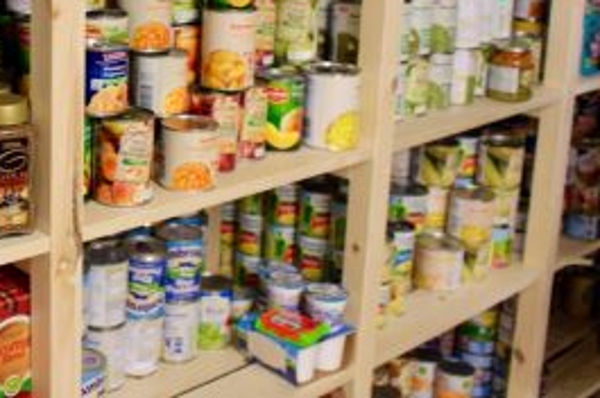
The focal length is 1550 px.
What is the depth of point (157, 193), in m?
1.86
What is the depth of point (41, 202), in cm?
170.8
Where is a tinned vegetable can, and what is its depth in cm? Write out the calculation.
Position in the image: (331, 107)
Edges: (331, 148), (333, 64)
Size in the image = √((333 - 331)² + (148 - 64)²) = 84 px
Actual size ≈ 10.9 cm
Depth = focal length · actual size / size in the image = 1550 · 10.9 / 84 = 201.1 cm
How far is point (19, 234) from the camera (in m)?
1.70
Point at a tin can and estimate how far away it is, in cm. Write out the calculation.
Position in the image: (125, 159)
Edges: (118, 204), (132, 109)
Size in the image = √((132 - 118)² + (204 - 109)²) = 96 px
Actual size ≈ 11.1 cm
Depth = focal length · actual size / size in the image = 1550 · 11.1 / 96 = 179.2 cm
